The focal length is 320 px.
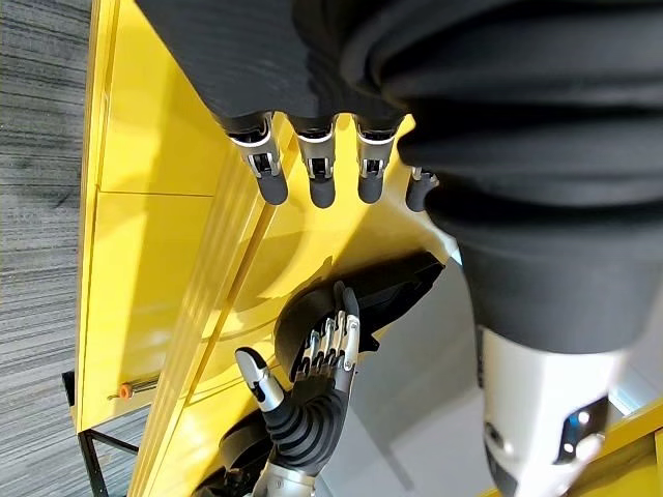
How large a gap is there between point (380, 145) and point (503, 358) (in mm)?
102

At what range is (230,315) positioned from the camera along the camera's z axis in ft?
0.928

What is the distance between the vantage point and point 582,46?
0.038m

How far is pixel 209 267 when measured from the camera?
10.16 inches

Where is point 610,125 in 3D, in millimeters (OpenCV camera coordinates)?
(35, -18, 41)

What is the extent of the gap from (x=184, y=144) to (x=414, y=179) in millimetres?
537

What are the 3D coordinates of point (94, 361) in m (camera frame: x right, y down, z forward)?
(-0.580, 0.226, 0.772)

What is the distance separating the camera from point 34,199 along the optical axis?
2.212 feet

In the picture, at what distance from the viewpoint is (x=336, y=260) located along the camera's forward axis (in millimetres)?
324

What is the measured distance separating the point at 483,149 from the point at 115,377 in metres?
1.053

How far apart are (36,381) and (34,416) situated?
0.191 m

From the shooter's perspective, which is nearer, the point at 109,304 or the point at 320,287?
the point at 320,287

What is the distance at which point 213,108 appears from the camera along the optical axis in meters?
0.090

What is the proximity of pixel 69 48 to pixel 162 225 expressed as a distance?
330mm

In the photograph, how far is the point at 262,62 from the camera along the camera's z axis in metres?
0.072

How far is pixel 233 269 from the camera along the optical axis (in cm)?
24.4

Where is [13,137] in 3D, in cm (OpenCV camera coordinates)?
(-59.4, -23.7, 58.6)

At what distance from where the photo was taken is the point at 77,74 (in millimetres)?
585

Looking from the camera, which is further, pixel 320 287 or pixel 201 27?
pixel 320 287

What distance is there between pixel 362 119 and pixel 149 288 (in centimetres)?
75.2

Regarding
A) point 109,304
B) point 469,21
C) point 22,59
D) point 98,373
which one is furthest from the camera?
point 98,373

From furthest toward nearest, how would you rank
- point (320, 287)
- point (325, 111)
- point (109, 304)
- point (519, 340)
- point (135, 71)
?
point (109, 304)
point (135, 71)
point (320, 287)
point (325, 111)
point (519, 340)
